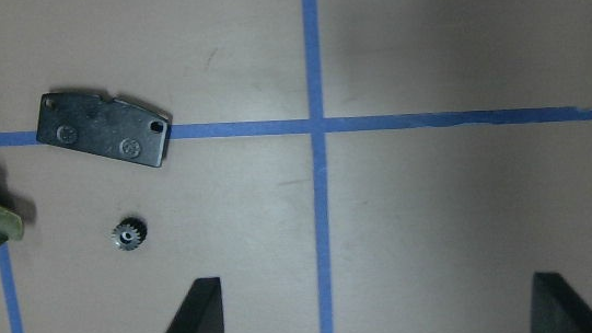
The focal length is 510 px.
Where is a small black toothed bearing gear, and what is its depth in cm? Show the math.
Pixel: (130, 232)
Endpoints: (117, 246), (141, 221)
Span in pixels = √((141 - 117)² + (246 - 221)²) = 35 px
Real span ≈ 2.4 cm
Distance = focal length × real span / span in pixels = 510 × 2.4 / 35 = 35.0 cm
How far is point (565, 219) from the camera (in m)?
0.359
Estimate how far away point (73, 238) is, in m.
0.375
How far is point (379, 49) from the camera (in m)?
0.340
